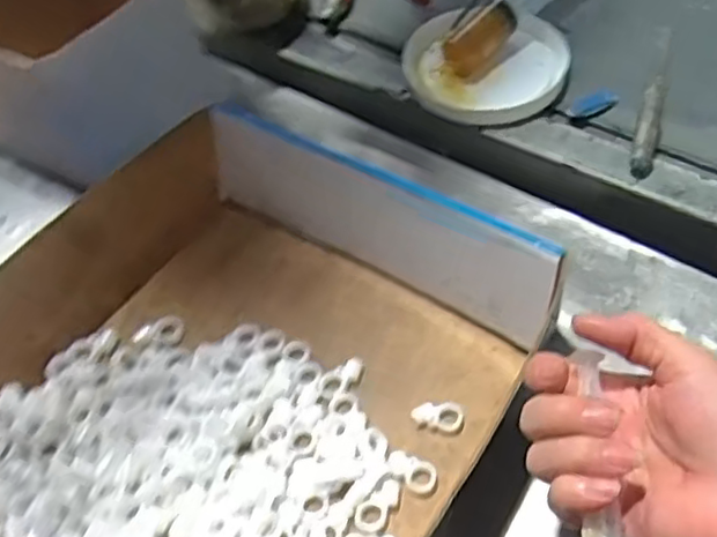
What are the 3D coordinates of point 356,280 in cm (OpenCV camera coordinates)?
(0.2, 0.8, 53.3)

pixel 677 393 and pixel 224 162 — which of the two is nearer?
pixel 677 393

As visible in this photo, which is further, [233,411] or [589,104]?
[589,104]

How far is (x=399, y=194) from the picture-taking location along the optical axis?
1.601 ft

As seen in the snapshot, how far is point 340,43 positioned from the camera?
684mm

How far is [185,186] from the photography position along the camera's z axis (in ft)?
1.872

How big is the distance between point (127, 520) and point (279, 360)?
0.121m

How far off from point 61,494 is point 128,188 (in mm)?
194

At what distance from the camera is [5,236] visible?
640mm

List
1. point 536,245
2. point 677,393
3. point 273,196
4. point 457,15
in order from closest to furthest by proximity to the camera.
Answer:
point 677,393 → point 536,245 → point 273,196 → point 457,15

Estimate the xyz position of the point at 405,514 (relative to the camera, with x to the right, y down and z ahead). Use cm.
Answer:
(2.7, 13.8, 42.6)

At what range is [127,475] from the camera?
1.472ft

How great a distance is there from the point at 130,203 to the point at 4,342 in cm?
11.2

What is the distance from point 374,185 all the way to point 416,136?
149 millimetres

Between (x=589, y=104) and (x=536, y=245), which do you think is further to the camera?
(x=589, y=104)

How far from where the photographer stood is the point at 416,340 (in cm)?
50.4

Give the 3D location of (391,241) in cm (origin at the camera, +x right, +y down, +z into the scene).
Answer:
(2.4, -1.8, 51.6)

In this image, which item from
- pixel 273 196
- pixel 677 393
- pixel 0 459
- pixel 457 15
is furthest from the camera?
pixel 457 15

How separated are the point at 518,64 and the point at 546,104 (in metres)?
0.056

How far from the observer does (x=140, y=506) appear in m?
0.434

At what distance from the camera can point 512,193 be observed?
1.909ft

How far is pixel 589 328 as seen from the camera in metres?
0.319

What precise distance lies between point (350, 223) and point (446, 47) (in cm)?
17.6
